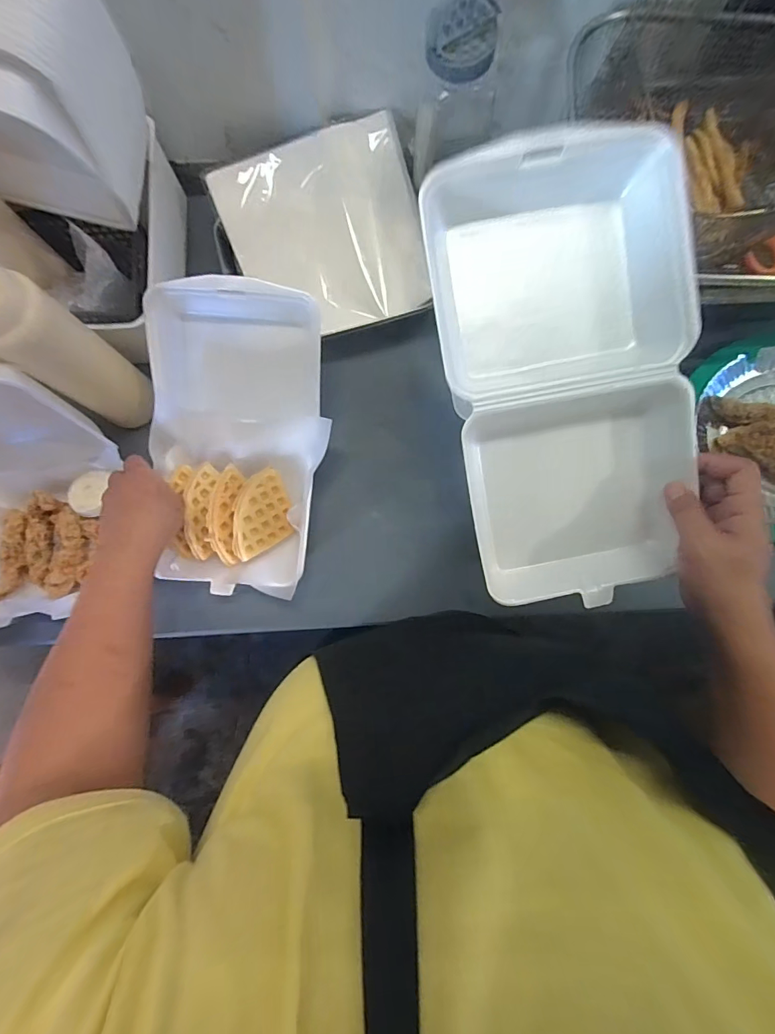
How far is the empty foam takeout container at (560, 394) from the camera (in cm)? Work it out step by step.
Edges: (538, 129), (606, 604)
Physical size ~ 39.1 cm
Size in the image = sqrt((606 - 538)**2 + (604 - 129)**2) = 480 px
Focal length ~ 430 px
Depth = focal length * physical size / size in the image = 430 * 39.1 / 480 = 35.0 cm
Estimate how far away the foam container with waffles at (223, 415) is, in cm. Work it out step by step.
Edges: (219, 274), (230, 595)
Physical size ~ 36.5 cm
Size in the image = sqrt((230 - 219)**2 + (595 - 274)**2) = 321 px
Depth = focal length * physical size / size in the image = 430 * 36.5 / 321 = 48.9 cm
